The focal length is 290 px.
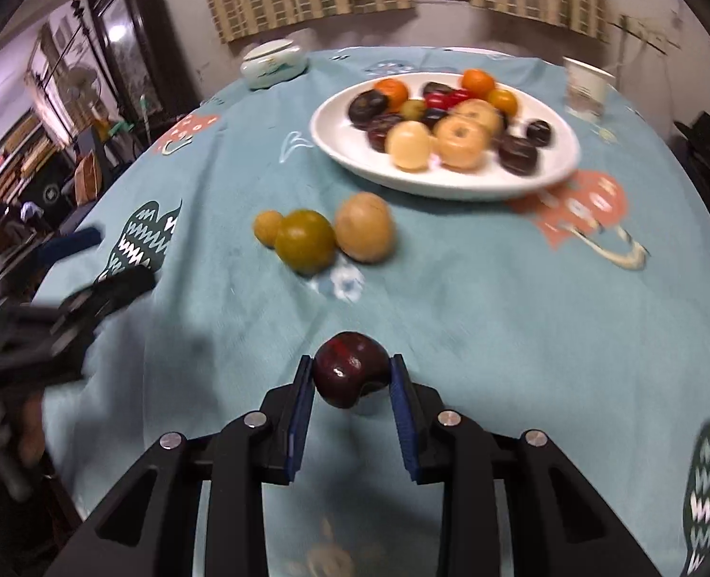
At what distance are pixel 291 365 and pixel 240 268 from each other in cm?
8.9

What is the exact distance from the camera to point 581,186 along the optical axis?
0.630ft

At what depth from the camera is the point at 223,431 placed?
0.069 metres

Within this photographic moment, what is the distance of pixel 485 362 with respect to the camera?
13.7 cm

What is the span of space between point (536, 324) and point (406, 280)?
8.1cm

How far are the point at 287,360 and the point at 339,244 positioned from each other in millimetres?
75

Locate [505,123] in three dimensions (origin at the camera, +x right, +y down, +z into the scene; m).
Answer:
(0.147, -0.160, 0.224)

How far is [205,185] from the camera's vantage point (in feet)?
0.914

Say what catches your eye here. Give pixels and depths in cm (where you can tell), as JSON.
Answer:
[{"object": "white paper cup", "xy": [586, 90]}, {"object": "small yellow round fruit", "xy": [268, 227], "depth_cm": 19.8}, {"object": "olive-yellow round fruit", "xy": [305, 241], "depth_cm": 16.9}, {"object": "tan round fruit", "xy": [365, 226], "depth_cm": 16.2}, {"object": "pale green lidded ceramic jar", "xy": [274, 64], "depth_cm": 42.2}, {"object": "white oval plate", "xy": [339, 140], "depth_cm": 25.4}]

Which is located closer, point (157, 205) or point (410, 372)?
point (410, 372)

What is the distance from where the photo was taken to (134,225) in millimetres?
272

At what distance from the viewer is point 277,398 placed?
0.090 m

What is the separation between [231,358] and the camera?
0.163 m

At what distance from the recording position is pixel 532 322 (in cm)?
14.1

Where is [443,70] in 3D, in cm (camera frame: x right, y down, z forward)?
(15.0, -36.6, 37.6)

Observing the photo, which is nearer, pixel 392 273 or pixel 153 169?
pixel 392 273

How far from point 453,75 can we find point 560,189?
0.211 metres
